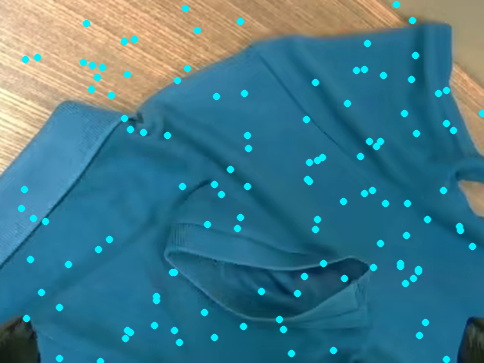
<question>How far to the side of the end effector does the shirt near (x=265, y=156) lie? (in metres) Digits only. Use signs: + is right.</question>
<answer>+0.010</answer>
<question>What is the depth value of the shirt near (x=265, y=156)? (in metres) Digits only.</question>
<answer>0.327</answer>
